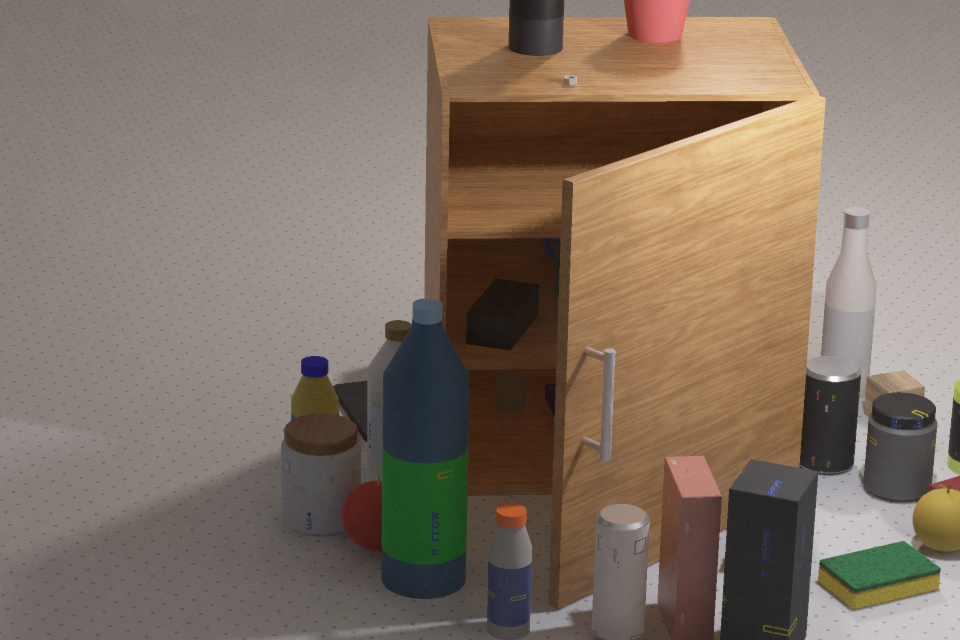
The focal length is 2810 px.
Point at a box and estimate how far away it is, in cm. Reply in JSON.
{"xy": [689, 548], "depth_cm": 277.7}
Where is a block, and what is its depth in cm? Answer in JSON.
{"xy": [502, 314], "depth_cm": 308.8}
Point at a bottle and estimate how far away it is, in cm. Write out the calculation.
Location: (425, 461)
Endpoints: (423, 598), (427, 298)
Span in pixels = sqrt((427 - 423)^2 + (598 - 298)^2) = 300 px
Real span: about 31.8 cm
Distance = focal length * real span / span in pixels = 2810 * 31.8 / 300 = 297.9 cm
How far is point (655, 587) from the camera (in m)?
2.934
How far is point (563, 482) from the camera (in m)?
2.826
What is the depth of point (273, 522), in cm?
305.3
